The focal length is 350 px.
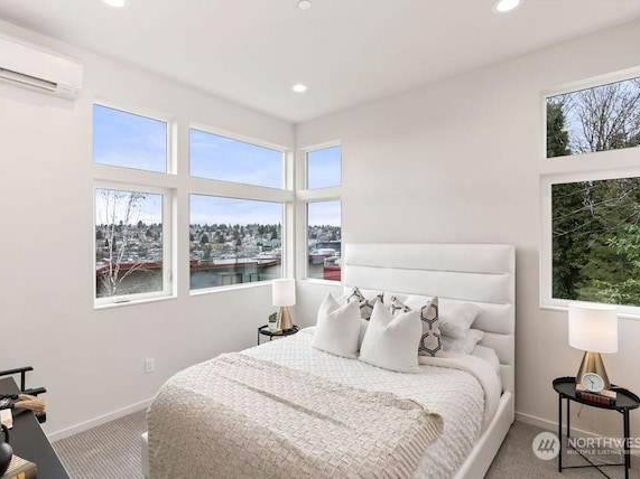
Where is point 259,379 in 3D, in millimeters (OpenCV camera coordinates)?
(-367, 848, 2083)

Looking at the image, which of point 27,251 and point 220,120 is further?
point 220,120

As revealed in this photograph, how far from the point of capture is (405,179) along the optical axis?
3546mm

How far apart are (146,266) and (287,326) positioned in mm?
1520

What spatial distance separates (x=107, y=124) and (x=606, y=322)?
3.97 meters

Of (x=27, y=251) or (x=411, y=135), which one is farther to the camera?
(x=411, y=135)

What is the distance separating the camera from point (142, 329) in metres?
3.04

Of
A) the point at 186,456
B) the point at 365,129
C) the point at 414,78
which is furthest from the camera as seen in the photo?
the point at 365,129

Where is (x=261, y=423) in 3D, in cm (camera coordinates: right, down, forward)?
(-27, 85, 159)

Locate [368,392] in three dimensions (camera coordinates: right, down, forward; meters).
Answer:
(0.26, 0.84, 1.91)

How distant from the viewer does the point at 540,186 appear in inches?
111

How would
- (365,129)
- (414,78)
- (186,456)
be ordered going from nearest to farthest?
(186,456) → (414,78) → (365,129)

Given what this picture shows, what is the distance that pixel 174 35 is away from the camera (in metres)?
2.50

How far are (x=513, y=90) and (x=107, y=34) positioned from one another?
125 inches

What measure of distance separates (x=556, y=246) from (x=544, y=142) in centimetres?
84

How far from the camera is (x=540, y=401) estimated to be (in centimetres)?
277

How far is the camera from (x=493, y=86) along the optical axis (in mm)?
2989

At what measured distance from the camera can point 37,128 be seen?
2.45m

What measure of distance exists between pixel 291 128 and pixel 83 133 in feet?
7.85

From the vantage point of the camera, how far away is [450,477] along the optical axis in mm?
1713

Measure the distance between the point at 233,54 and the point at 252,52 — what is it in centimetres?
16

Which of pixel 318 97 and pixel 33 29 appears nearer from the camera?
pixel 33 29

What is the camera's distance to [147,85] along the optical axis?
304 cm
